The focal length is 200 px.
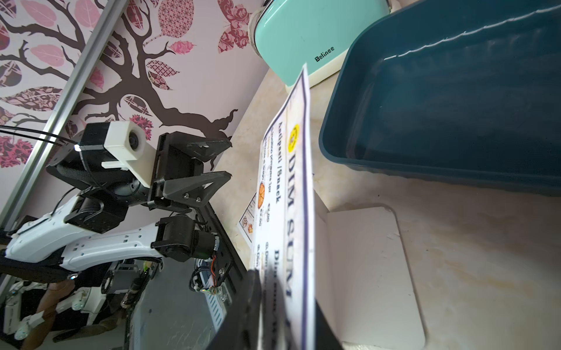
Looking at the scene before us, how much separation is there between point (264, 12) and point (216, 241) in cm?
50.9

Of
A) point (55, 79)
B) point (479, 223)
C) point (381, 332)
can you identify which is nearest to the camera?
point (479, 223)

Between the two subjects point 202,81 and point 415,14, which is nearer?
point 415,14

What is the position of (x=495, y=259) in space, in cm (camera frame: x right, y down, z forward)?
(22.0, 8.4, 19.4)

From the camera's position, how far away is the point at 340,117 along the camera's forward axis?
13.50 inches

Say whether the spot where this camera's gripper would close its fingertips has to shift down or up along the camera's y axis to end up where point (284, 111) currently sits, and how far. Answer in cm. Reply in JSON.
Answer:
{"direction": "up", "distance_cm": 8.1}

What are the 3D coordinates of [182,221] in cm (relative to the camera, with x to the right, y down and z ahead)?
(-21.4, 11.6, 46.2)

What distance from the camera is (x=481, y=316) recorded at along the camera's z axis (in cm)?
18.7

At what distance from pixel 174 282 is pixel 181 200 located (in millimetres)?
518

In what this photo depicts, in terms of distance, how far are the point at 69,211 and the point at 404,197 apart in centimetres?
53.6

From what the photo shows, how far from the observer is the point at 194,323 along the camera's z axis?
1.580 feet

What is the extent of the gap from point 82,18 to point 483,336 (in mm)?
927

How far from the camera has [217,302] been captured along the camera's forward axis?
17.88 inches

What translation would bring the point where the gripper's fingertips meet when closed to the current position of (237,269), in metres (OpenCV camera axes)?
(-0.082, 0.166, 0.354)

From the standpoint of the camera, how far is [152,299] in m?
0.69

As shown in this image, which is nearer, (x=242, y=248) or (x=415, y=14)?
(x=415, y=14)

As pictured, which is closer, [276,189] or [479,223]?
[276,189]

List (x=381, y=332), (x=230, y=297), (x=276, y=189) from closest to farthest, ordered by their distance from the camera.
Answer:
(x=276, y=189) → (x=381, y=332) → (x=230, y=297)

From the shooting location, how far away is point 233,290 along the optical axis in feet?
1.42

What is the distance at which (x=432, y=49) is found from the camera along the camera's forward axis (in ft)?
1.04

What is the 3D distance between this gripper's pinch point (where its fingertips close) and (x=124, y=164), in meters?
0.22

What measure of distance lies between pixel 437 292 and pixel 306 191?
249 mm

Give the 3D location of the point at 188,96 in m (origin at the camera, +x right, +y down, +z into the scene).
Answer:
(-0.301, -0.239, 0.698)

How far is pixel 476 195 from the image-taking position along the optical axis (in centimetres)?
22.1

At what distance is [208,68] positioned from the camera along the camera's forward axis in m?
0.71

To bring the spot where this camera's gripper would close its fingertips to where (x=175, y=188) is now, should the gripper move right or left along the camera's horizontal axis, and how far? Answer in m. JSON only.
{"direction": "left", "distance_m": 0.124}

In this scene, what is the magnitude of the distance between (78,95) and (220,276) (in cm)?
58.6
